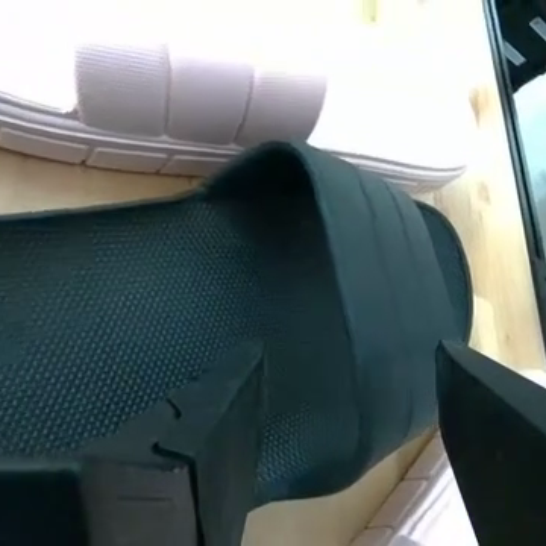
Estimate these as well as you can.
**Question:** Should the TCP slide left or right to align with the black slide at x=43, y=332?
**Answer:** Left.

**Question:** Distance between end-effector fingertips and the strap at x=382, y=252? Write numbers in words.
**Answer:** Four centimetres.

**Question:** Where along the depth axis is the black slide at x=43, y=332, counting from the camera? Write numbers in words.
**Answer:** Eleven centimetres.

